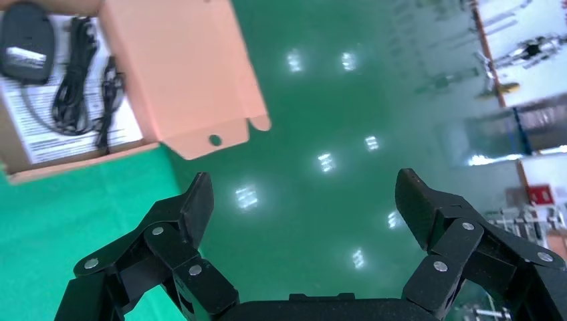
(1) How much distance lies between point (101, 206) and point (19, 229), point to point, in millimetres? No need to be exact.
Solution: approximately 93 mm
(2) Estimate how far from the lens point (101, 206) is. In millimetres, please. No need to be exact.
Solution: approximately 431 mm
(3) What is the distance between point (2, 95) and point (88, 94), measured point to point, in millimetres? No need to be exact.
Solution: approximately 94 mm
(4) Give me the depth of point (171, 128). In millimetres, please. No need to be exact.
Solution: approximately 466 mm
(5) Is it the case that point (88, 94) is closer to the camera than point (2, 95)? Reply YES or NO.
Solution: NO
